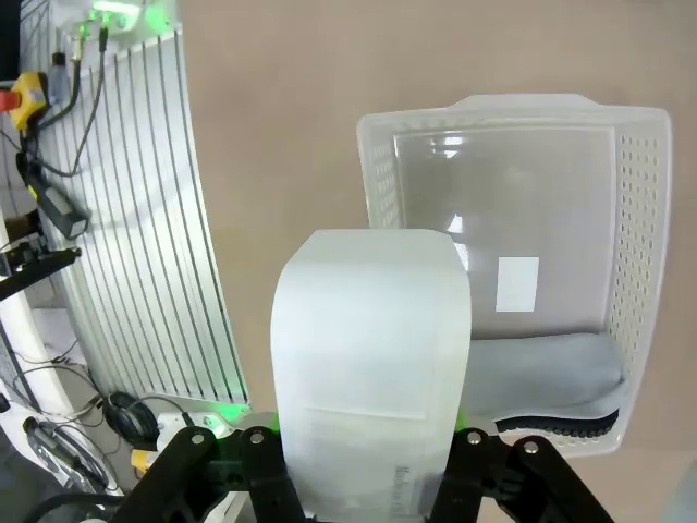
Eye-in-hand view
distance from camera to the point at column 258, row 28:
293 millimetres
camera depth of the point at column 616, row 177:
247 millimetres
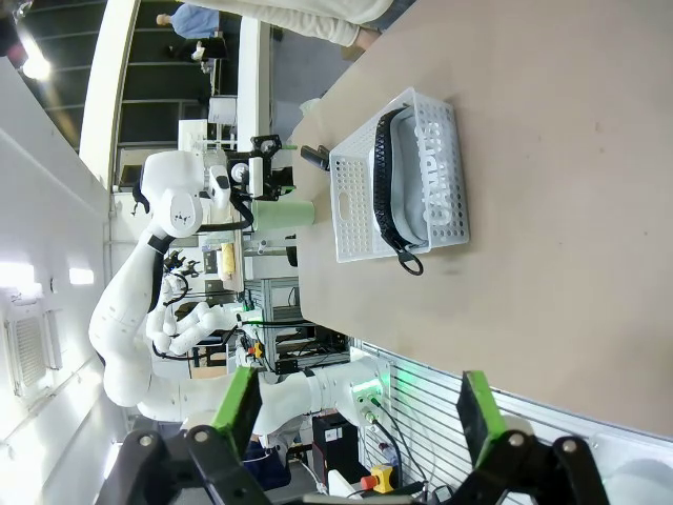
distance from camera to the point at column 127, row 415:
3945 millimetres
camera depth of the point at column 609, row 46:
248 millimetres
